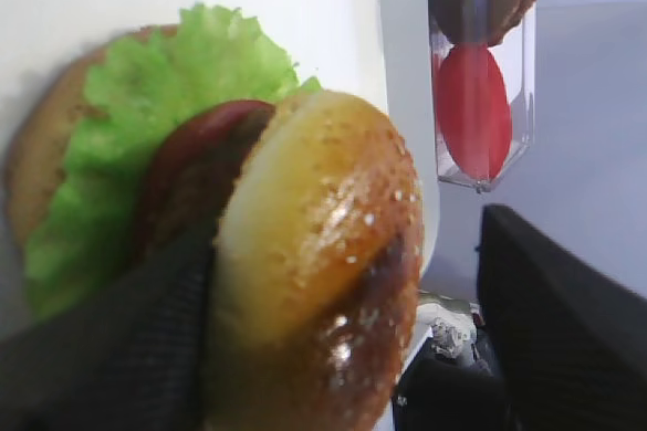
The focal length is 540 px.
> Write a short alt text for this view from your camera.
A robot gripper holds a shiny bun top over a partly assembled burger.
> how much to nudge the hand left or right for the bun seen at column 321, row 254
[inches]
0.3 inches left
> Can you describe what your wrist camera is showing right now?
A glossy bun top is being held at an angle between dark gripper fingers above a white surface with lettuce, a dark filling and another bun piece, while a clear container with a red item sits nearby.
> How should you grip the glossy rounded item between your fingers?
Gently, without squashing it.
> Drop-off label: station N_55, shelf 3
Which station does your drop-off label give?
The label gives station N_55.
